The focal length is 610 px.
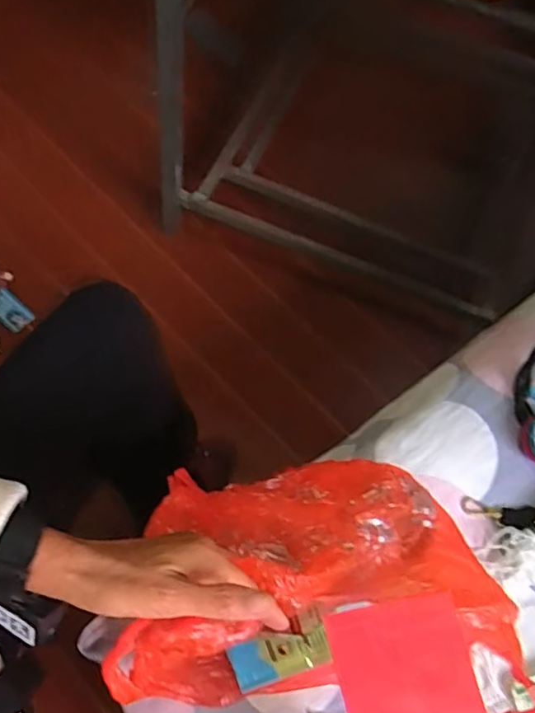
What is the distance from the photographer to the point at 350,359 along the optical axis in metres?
1.10

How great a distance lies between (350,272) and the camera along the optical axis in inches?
43.42

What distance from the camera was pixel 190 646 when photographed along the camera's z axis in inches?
14.13

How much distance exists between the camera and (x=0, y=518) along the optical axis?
0.30 m

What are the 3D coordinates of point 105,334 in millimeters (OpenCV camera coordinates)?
(-161, -17, 587)

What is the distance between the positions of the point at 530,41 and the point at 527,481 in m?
0.93

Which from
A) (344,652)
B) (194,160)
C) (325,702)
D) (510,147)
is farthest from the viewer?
(510,147)

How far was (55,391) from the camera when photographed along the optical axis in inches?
23.58

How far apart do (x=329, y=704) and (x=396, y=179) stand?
113.5 cm

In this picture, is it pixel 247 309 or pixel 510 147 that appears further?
pixel 510 147

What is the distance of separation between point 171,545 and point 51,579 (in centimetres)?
7.2

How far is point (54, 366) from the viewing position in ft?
1.94

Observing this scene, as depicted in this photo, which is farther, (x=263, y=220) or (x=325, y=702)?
(x=263, y=220)

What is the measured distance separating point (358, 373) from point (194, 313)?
1.028 feet

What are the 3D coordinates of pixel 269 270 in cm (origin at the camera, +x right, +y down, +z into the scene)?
(-0.5, -14.0, 113.6)

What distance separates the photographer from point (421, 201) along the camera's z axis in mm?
1411

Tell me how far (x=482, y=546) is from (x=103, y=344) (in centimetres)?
40.2

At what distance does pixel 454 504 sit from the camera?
1.867 ft

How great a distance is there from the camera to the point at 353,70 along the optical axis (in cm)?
122.7

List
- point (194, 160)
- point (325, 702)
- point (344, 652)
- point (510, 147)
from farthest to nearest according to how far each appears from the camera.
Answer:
1. point (510, 147)
2. point (194, 160)
3. point (325, 702)
4. point (344, 652)

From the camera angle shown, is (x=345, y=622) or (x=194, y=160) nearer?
(x=345, y=622)

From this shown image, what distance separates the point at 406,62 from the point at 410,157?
7.07 inches

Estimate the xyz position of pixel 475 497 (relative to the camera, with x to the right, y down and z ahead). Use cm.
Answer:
(18.9, 13.7, 57.5)
